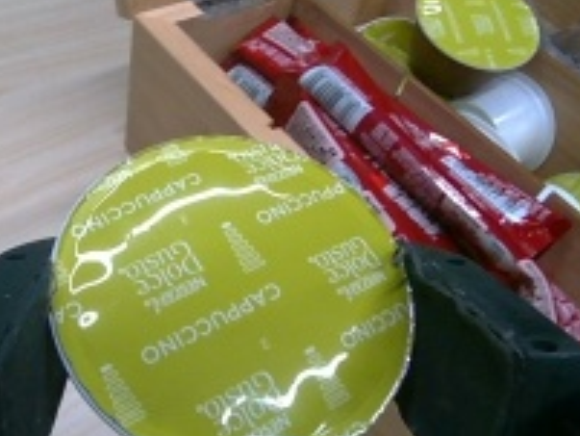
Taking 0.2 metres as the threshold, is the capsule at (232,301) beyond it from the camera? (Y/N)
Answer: N
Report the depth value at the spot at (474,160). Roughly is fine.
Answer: Approximately 25 centimetres
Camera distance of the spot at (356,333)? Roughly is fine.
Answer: Approximately 9 centimetres
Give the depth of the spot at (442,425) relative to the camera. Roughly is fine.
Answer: Approximately 9 centimetres
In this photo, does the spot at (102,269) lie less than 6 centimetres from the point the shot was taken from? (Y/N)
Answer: N
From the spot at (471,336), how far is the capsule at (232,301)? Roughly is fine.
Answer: Approximately 3 centimetres
